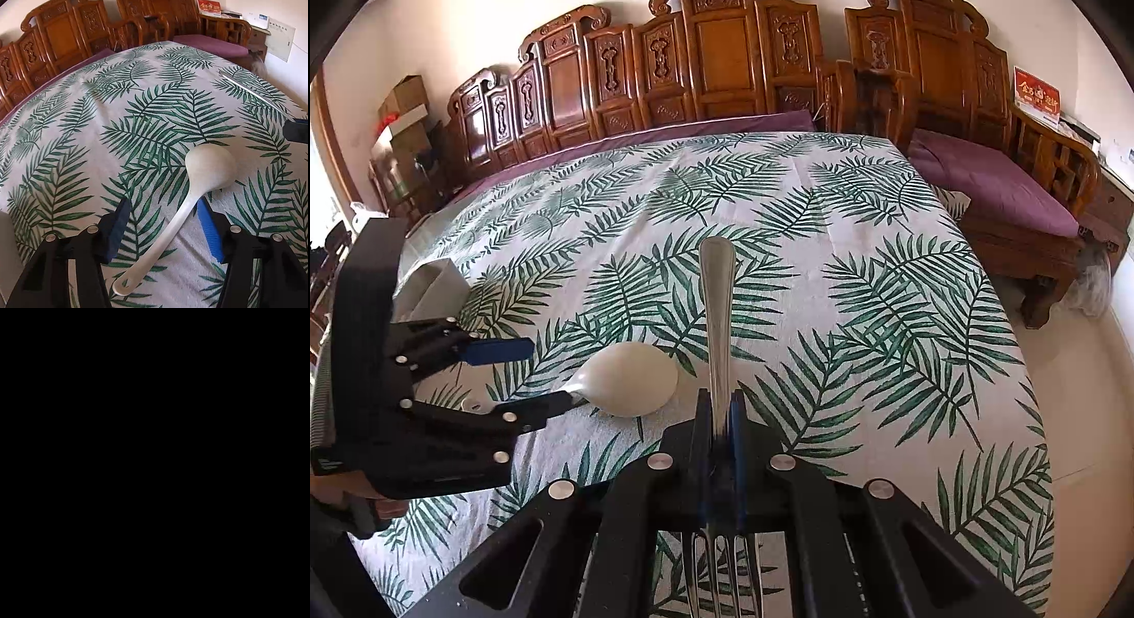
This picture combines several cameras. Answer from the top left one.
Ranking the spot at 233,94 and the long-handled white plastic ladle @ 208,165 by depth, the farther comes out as the spot at 233,94.
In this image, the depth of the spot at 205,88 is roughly 9.2 inches.
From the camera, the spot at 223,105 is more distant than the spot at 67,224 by 3.0 inches.
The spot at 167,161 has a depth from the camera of 6.2 inches.
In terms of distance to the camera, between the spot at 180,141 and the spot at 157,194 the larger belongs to the spot at 180,141.
